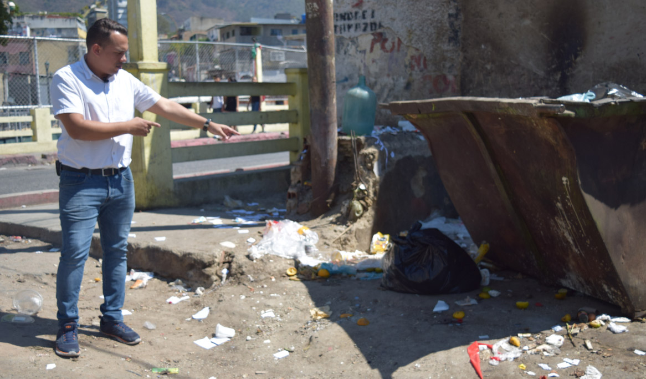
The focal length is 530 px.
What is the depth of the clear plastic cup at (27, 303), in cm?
348.0
